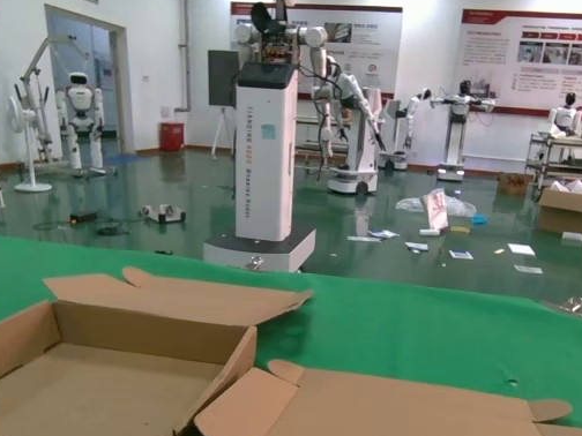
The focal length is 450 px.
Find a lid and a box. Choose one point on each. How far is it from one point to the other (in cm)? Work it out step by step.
Lid: pixel (187, 300), depth ≈ 62.2 cm
Box: pixel (92, 381), depth ≈ 46.1 cm
Difference across the image ≈ 8.6 cm
Depth difference = 62.2 - 46.1 = 16.1 cm
Straight-line distance = sqrt(difference across the image^2 + depth difference^2) = sqrt(8.6^2 + 16.1^2) = 18.3 cm
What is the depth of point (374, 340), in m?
0.588
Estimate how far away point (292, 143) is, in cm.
263.6
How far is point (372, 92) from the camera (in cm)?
542.6
